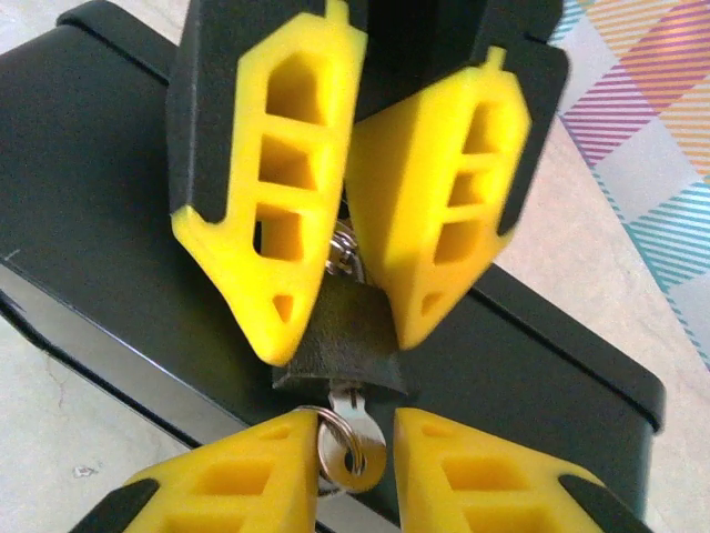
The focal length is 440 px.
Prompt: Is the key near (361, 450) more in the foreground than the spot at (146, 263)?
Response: yes

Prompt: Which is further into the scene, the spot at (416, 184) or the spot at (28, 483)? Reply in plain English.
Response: I think the spot at (28, 483).

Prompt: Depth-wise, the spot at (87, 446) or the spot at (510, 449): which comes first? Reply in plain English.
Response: Pretty sure it's the spot at (510, 449).

